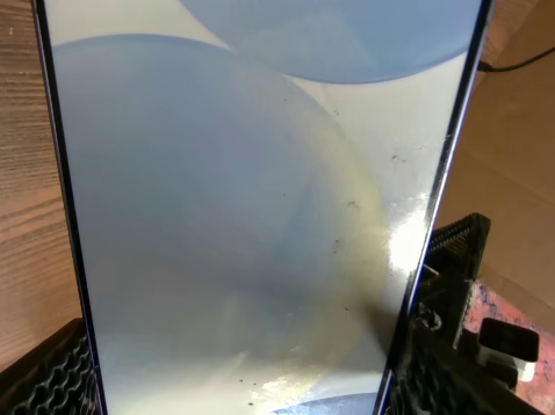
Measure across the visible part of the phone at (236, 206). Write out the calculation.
Actual span ≈ 7.9 cm
Edge pixels: (66, 206), (435, 206)
Apparent span = 435 − 66 = 369 px
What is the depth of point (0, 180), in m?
0.211
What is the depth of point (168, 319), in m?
0.091
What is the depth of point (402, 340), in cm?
8.7
